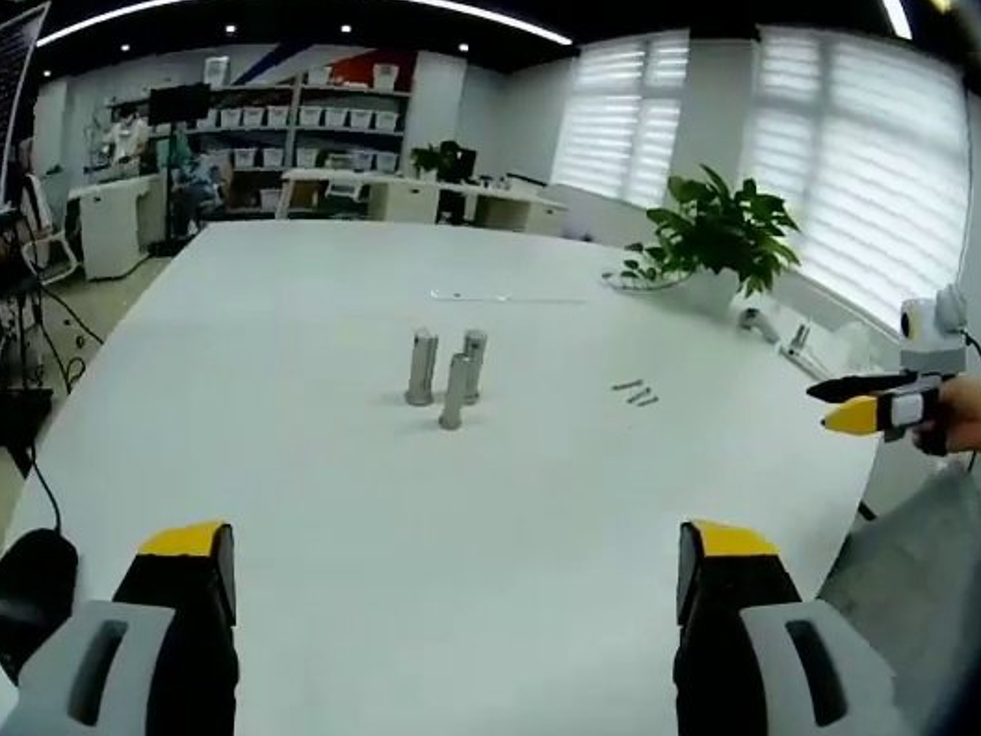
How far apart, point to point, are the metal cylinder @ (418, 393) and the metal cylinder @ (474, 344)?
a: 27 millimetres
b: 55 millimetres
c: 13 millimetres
b
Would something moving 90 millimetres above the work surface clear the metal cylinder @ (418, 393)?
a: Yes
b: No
a
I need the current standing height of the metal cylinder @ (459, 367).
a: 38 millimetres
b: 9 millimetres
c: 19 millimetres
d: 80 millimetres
a
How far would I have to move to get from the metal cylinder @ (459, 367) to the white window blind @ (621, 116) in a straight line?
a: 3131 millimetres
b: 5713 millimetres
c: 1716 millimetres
a
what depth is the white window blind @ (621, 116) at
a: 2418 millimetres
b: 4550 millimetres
a
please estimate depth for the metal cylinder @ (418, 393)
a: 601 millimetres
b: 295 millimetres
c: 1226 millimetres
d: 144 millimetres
b
